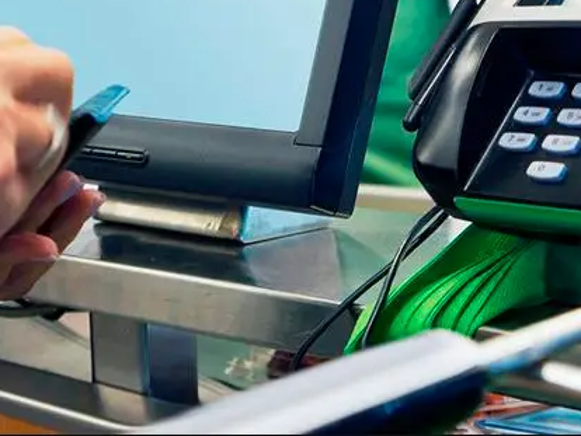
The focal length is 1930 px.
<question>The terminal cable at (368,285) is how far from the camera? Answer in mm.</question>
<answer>about 854 mm</answer>
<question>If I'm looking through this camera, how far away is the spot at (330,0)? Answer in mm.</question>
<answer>about 904 mm</answer>
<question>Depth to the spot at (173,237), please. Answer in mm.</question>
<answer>about 988 mm</answer>
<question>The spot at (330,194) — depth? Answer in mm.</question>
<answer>about 891 mm</answer>
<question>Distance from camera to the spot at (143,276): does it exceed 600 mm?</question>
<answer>yep</answer>
